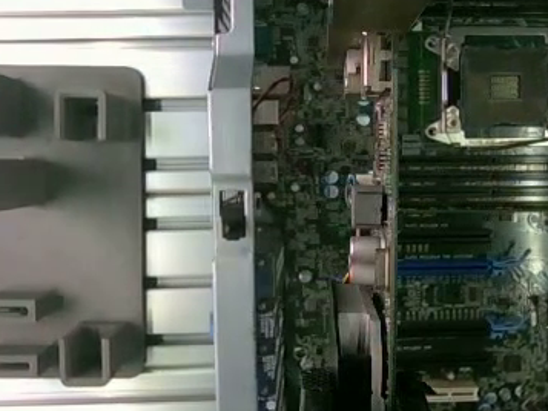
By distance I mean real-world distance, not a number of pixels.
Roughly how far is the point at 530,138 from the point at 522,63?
4.8 cm

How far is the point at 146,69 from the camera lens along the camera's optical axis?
0.41m

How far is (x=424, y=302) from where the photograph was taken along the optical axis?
0.39 m

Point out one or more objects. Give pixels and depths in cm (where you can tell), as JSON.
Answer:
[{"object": "gpu", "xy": [363, 275]}, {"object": "CPU socket", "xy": [508, 85], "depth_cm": 37.2}]

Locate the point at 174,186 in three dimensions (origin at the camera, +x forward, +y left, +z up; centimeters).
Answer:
(41.3, 6.6, 1.3)

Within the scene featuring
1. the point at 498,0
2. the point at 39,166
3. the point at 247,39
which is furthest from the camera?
the point at 39,166

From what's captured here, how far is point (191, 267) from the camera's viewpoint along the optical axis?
41.6 cm

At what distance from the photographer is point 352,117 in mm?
382

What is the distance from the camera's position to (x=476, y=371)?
0.39m

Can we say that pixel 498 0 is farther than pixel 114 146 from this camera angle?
No

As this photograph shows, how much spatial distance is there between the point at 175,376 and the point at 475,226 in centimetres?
22.6

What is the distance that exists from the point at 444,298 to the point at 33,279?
0.27 metres

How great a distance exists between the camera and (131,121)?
16.02 inches

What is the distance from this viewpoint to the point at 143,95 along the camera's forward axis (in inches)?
16.11

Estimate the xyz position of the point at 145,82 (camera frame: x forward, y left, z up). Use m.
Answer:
(0.409, 0.084, 0.082)

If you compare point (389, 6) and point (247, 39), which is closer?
point (389, 6)

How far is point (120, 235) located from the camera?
41.3cm

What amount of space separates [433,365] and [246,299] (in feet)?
0.65
